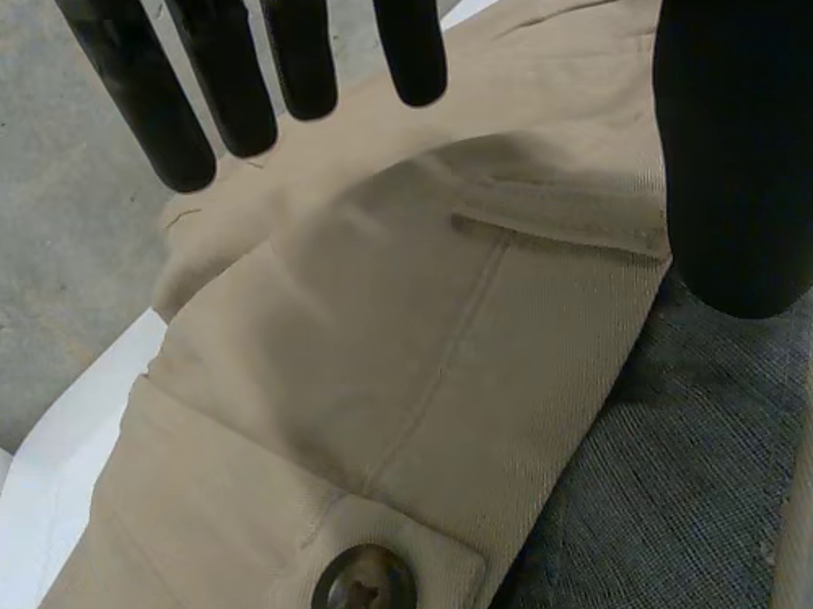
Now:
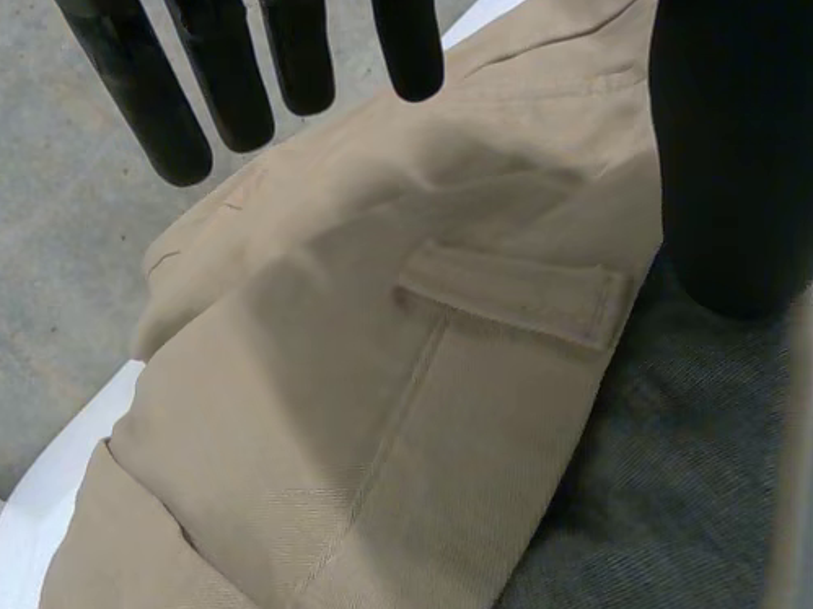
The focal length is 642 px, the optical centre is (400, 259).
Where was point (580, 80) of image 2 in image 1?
[612, 40]
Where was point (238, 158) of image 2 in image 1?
hidden
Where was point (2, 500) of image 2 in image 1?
[10, 453]
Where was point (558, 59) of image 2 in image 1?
[589, 21]
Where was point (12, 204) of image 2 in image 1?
[24, 161]
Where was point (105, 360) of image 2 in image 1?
[112, 319]
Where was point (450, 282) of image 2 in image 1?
[506, 209]
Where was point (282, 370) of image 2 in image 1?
[340, 293]
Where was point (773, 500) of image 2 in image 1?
[810, 363]
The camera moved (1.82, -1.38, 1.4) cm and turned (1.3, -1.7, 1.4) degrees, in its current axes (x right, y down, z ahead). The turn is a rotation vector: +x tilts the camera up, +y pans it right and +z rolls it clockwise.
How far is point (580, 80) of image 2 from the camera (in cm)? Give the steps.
Match in image 1: (612, 40)
Lens distortion: small
With the camera's turn undone = (612, 40) rotated by (-1.3, 1.7, -1.4) degrees = (626, 49)
Disparity in x = 626 - 580 = 46 px
Pixels from centre = 626 - 400 = 226 px
Depth = (focal length * move right - pixels from centre * move ahead) / disparity = (642 * 1.82 - 226 * 1.4) / 46 = (1168.44 - 316.4) / 46 = 852.04 / 46 = 18.5 cm
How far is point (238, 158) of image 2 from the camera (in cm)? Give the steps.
Match in image 1: hidden, so can't triangulate
Depth: about 50.5 cm
